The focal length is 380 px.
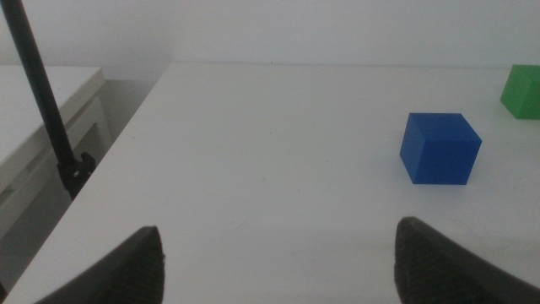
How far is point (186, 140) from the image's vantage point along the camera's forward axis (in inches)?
16.96

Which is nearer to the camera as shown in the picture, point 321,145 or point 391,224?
point 391,224

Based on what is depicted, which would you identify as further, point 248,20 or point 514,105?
point 248,20

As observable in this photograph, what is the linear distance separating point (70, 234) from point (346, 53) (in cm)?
46.4

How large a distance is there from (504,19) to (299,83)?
1.031 ft

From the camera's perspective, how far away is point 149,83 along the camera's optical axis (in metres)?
0.66

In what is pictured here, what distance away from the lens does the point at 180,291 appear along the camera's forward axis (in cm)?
26.7

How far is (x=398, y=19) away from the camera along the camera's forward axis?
1.877ft

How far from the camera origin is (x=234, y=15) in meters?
0.58

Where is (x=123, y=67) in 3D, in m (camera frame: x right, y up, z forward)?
(-0.253, 0.146, 0.645)

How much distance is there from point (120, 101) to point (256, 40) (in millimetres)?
274

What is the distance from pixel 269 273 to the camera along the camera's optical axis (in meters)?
0.28

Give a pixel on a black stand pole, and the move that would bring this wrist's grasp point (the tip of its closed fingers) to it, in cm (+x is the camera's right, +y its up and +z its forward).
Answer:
(42, 100), offset (-25.4, 8.6, 29.6)

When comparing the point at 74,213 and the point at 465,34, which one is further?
the point at 465,34

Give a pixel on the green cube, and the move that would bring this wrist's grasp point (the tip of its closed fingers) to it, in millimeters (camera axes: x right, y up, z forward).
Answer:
(522, 91), offset (294, 103, 340)

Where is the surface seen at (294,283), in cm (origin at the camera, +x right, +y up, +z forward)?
(1.5, -9.2, 27.2)

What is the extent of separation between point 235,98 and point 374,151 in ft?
0.68

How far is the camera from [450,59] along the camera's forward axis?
60.1cm

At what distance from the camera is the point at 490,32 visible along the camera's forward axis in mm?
574
